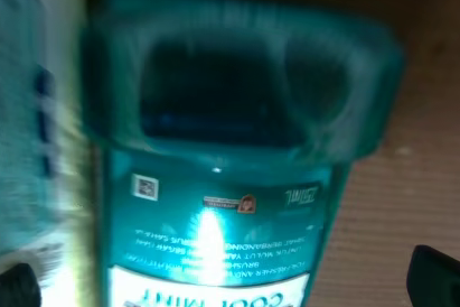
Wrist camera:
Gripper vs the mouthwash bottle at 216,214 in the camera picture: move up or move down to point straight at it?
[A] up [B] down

[A] up

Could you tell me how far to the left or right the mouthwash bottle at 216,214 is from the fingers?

0.1 centimeters to the right

